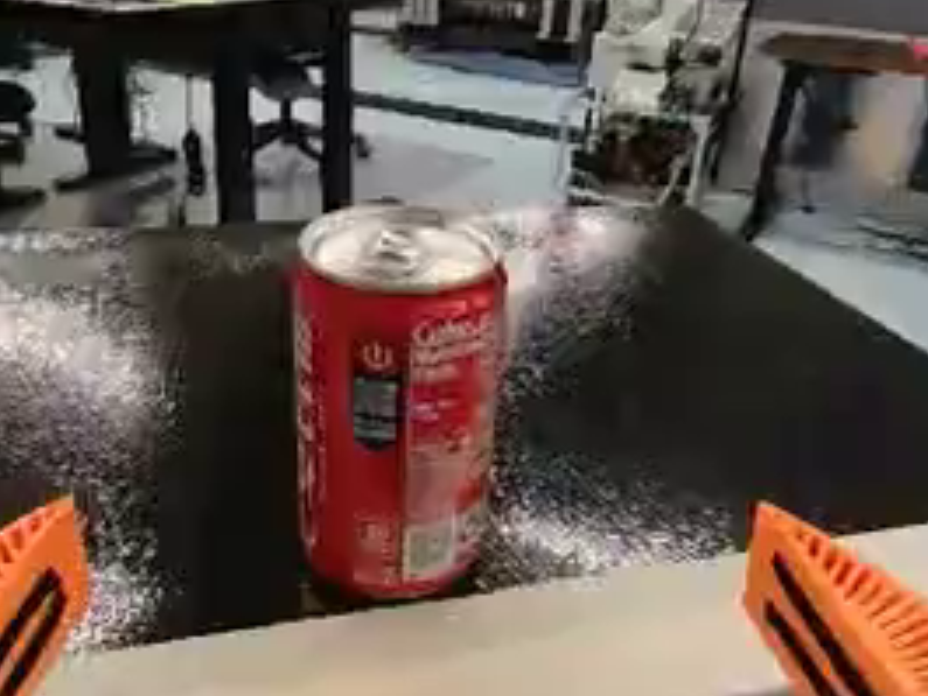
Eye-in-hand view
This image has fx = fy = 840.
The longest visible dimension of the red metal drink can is 12 centimeters.
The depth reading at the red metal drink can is 22 centimeters.
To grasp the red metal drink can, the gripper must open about 6 centimeters.
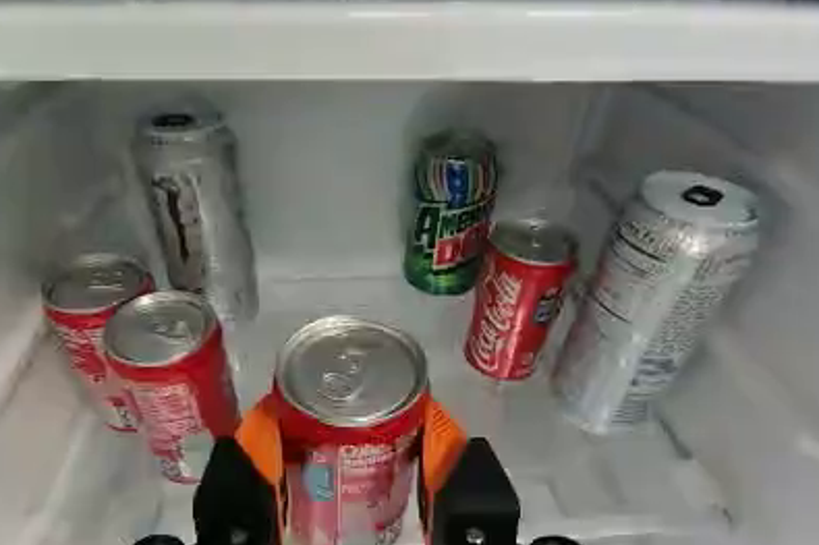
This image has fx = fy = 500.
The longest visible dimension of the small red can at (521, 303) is 12 centimeters.
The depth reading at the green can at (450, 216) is 39 centimeters.
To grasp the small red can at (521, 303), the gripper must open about 6 centimeters.
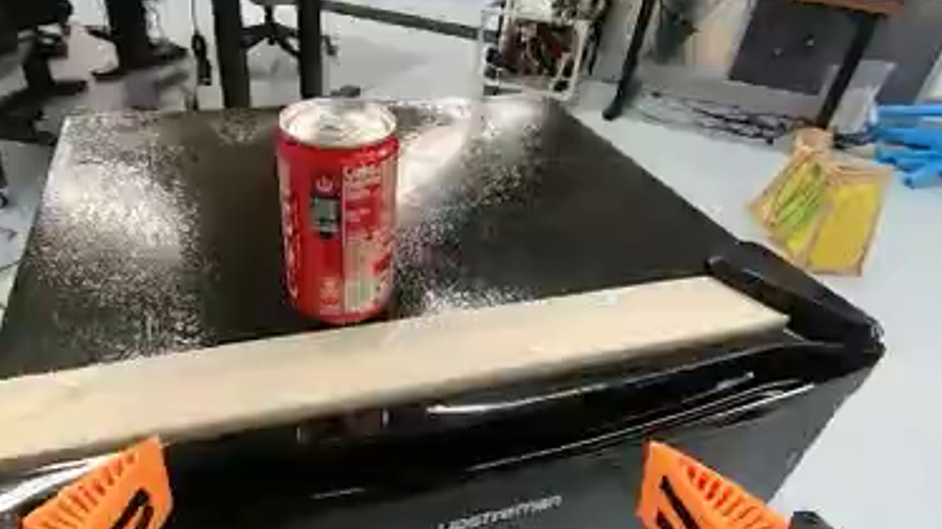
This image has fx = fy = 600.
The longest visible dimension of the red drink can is 12 centimeters.
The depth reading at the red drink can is 29 centimeters.
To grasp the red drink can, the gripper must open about 6 centimeters.
